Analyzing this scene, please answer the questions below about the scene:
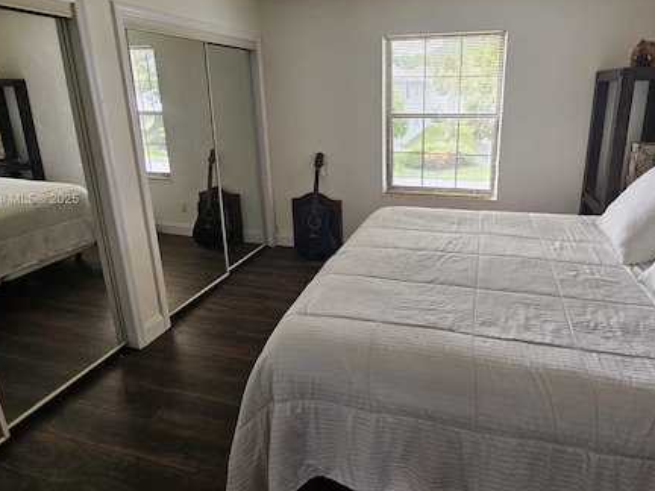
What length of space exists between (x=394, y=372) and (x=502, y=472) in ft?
1.36

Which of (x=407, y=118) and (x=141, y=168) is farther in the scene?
(x=407, y=118)

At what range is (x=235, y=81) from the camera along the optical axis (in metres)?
3.35

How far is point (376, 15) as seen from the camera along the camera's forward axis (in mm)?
3048

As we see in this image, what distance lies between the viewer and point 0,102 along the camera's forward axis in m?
1.87

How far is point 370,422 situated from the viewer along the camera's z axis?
1306 millimetres

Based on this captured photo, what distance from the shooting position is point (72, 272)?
2.43m

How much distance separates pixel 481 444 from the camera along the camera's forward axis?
118 cm

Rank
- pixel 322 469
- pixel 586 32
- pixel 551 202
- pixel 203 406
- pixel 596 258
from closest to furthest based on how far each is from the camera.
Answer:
pixel 322 469 < pixel 596 258 < pixel 203 406 < pixel 586 32 < pixel 551 202

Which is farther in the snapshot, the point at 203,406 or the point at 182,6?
the point at 182,6

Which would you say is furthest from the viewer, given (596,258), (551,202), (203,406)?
(551,202)

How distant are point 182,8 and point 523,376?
9.52 feet

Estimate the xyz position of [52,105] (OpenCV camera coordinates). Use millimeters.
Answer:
(-1353, -716, 2056)

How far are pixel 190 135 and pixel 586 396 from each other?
9.33ft

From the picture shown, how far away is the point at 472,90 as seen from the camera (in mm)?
3035

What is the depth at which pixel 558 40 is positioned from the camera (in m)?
2.63

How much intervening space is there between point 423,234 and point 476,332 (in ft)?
3.10

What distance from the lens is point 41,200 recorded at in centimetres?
215

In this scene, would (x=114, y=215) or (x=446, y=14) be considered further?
(x=446, y=14)

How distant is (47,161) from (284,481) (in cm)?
186

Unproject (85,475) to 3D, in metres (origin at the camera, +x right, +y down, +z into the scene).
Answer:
(-0.96, 0.91, 1.85)

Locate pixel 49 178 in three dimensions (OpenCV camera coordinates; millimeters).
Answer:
(-1383, -360, 2129)

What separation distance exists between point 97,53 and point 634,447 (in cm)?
276
